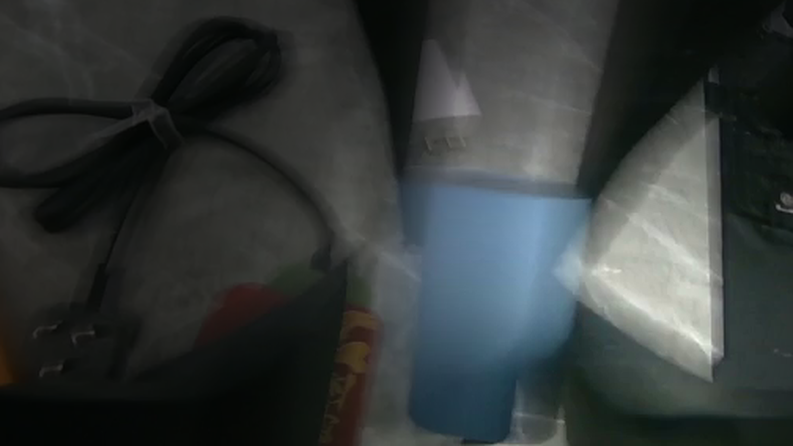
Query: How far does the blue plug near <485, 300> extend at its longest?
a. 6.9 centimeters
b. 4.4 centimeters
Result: b
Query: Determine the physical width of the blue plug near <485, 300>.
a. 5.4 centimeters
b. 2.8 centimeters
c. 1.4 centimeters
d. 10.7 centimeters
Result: b
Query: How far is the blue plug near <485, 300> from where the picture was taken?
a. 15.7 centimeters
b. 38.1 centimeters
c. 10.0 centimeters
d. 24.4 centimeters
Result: c
